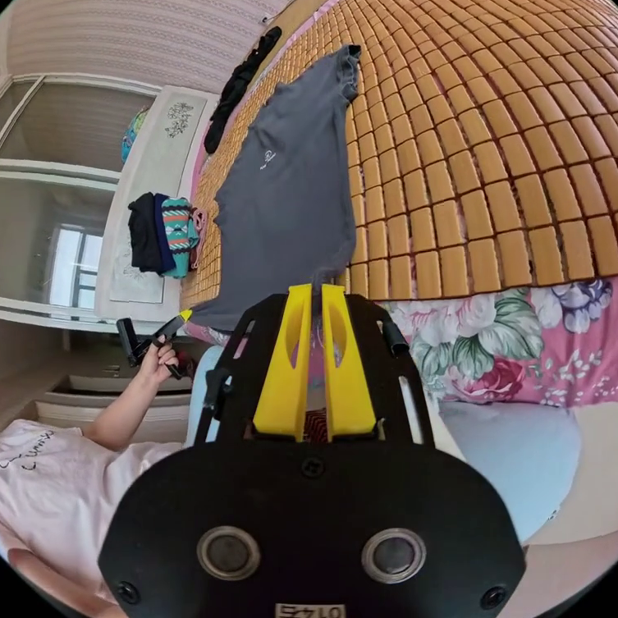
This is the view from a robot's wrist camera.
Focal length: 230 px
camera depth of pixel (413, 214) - 17 cm
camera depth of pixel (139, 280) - 109 cm
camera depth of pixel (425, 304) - 17 cm
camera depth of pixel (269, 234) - 36 cm
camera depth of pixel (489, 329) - 13 cm
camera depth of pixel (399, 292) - 18 cm
